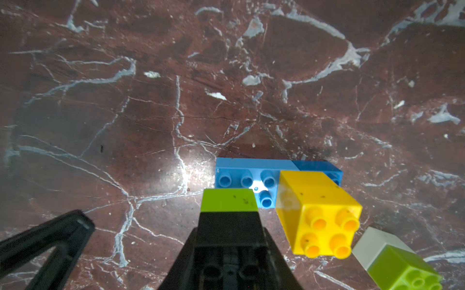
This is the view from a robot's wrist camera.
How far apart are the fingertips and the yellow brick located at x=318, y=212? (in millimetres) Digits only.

50

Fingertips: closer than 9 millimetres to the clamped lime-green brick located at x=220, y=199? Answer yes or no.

No.

